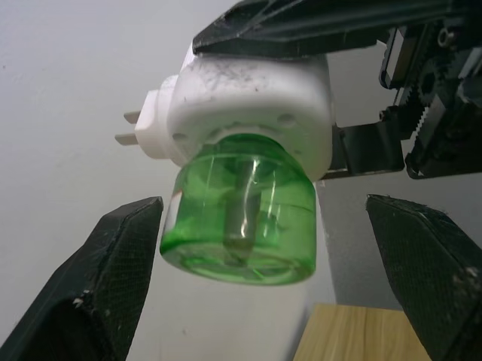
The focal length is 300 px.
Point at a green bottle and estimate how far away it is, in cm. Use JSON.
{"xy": [239, 226], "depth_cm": 7.6}
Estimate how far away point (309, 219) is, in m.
0.082
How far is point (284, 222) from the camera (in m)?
0.077
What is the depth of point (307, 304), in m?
0.477
